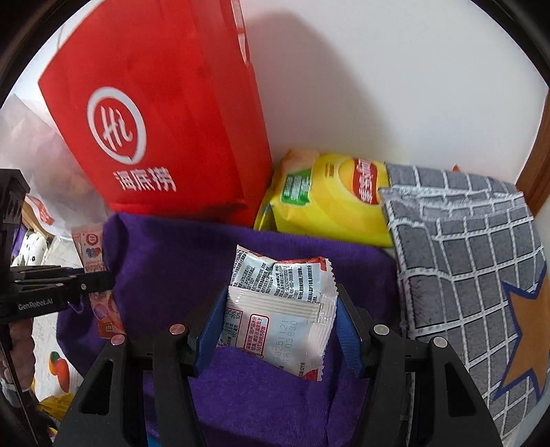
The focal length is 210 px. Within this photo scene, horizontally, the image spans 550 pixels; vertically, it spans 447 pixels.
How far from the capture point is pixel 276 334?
0.090 meters

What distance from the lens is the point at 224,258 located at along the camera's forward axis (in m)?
0.209

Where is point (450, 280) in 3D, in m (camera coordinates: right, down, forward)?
(0.157, 0.043, 0.144)

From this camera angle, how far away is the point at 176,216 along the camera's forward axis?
0.213 meters

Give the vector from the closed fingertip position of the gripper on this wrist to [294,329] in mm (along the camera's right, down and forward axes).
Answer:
(6, 8, -39)

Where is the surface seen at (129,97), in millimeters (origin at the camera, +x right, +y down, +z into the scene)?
(-111, -101, 102)

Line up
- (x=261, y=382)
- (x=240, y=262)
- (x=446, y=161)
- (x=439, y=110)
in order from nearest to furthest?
(x=240, y=262) → (x=261, y=382) → (x=439, y=110) → (x=446, y=161)

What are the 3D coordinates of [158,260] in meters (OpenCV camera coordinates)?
(-0.142, 0.031, 0.218)

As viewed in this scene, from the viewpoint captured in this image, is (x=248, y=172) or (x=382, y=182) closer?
(x=248, y=172)

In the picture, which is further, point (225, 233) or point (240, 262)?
point (225, 233)

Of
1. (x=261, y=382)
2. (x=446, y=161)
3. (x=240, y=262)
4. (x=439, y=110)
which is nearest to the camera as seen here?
(x=240, y=262)

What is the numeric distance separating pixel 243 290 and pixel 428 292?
12.4 centimetres

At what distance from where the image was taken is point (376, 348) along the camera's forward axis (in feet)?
0.211

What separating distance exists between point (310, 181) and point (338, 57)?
14.6 cm

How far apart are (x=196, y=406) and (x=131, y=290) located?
149 mm

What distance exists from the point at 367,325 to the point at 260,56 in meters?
0.256

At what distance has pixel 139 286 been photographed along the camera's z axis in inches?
7.91

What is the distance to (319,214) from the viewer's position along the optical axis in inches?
7.63

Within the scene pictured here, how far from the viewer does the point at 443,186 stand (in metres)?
0.174

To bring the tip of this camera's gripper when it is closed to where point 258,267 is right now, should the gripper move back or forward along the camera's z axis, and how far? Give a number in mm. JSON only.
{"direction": "back", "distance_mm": 19}

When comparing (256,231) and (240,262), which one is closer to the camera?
(240,262)

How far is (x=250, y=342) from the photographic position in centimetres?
9.1

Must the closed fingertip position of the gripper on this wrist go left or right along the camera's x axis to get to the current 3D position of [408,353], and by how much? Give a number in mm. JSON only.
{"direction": "right", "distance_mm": 47}

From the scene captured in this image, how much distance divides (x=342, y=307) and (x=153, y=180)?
0.192 metres

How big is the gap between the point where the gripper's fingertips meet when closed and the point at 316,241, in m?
0.068

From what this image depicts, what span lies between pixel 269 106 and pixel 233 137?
0.380ft

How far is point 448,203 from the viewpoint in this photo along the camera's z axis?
0.552 ft
